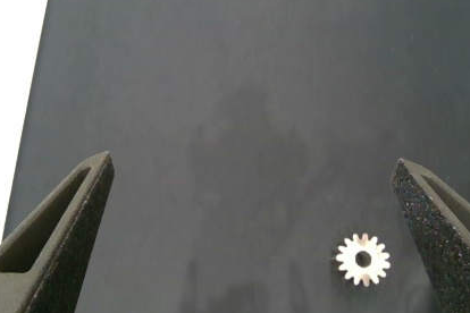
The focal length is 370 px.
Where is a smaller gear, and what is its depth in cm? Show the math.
Location: (362, 257)
Opposite edges: (345, 239), (379, 278)
Size in the image = √((379 − 345)² + (278 − 239)²) = 52 px
Actual size ≈ 5.1 cm
Distance from the camera = focal length × actual size ÷ size in the image = 370 × 5.1 ÷ 52 = 36.3 cm
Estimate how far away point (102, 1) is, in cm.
49.6
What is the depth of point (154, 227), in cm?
41.2
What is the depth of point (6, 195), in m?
0.43
